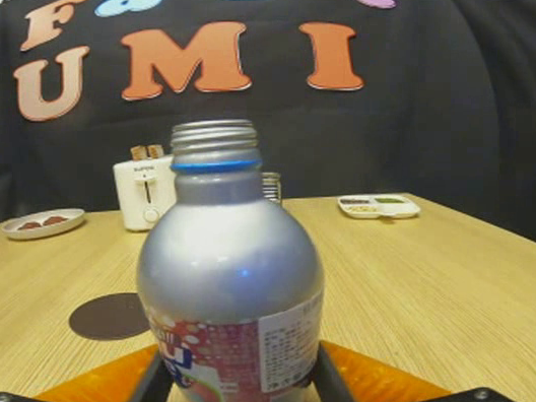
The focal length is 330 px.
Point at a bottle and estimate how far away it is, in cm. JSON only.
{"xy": [230, 311], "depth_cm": 9.7}
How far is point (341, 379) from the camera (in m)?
0.11
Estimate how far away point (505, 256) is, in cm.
33.5
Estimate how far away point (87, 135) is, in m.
0.88
